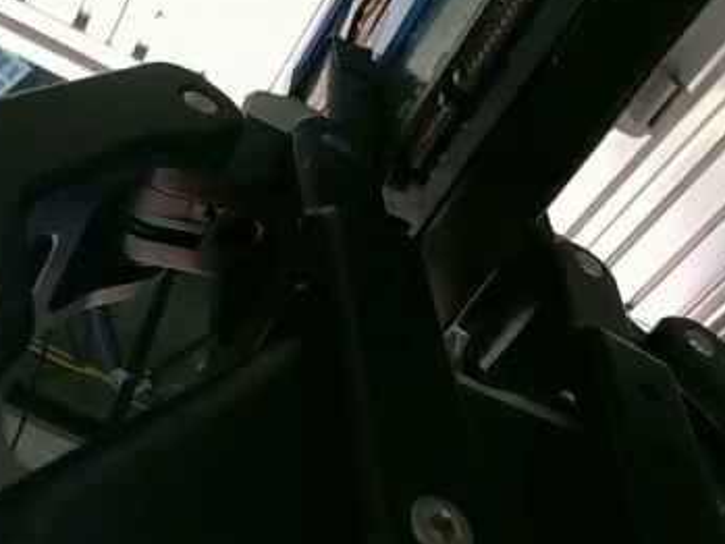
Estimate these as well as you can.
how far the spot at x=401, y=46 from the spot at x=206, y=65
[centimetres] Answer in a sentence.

As the crow flies, the spot at x=401, y=46 to the spot at x=206, y=65 is 39.2cm.

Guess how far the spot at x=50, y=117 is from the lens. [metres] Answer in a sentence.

The estimated depth of the spot at x=50, y=117 from the camera is 0.093m.

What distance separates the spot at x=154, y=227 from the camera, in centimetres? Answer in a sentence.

Relative to the camera, the spot at x=154, y=227 sits at a depth of 10.8cm.

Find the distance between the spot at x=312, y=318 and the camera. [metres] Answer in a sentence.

The spot at x=312, y=318 is at a depth of 0.090m.

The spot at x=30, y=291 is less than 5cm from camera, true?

no

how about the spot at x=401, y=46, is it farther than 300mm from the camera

no

